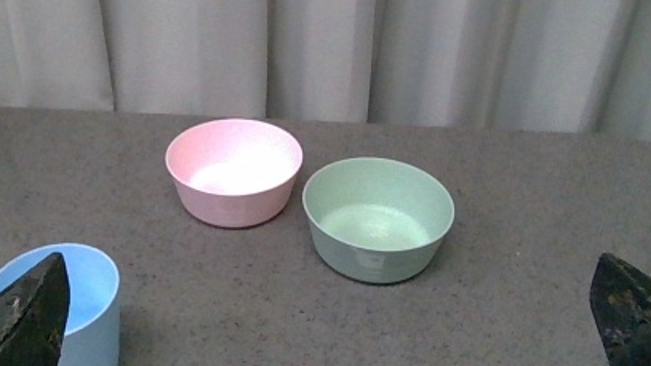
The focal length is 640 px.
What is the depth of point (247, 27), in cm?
65.9
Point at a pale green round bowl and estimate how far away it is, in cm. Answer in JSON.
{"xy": [379, 214], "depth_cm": 55.1}
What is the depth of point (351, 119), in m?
0.713
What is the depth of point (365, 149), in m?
0.663
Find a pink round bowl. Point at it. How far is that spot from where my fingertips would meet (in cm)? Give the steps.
Where the fingertips would meet: pixel (314, 270), depth ≈ 10.0 cm
Pink round bowl: pixel (234, 168), depth ≈ 61.1 cm
Ahead = object depth − fingertip depth = 61.1 − 10.0 = 51.1 cm
Right of the fingertips ≈ -3.7 cm
Down from the fingertips ≈ 1.7 cm
Total distance = √(ahead² + right² + down²) = √(51.1² + (-3.7)² + 1.7²) = 51.3 cm
